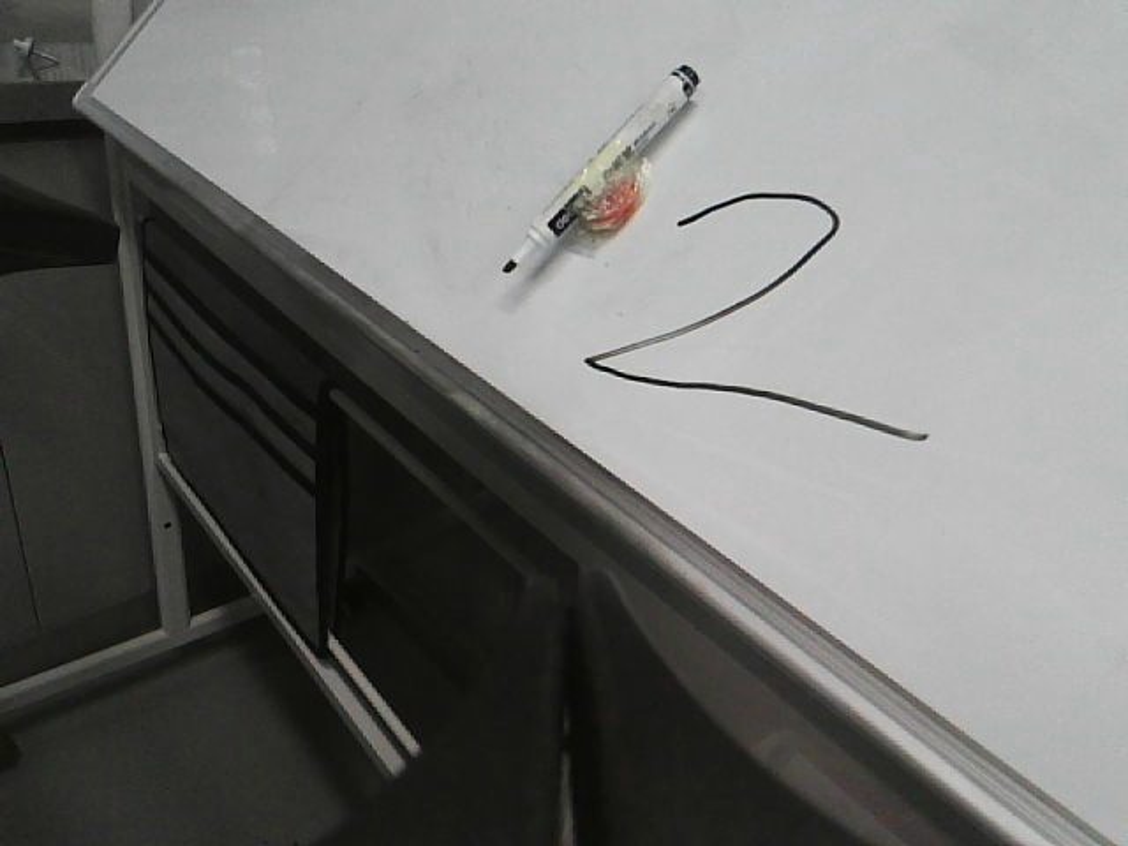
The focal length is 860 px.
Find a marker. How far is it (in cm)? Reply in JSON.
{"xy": [653, 115], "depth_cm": 43.3}
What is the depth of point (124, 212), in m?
0.940
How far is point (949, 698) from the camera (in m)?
0.284
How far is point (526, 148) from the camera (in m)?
0.495
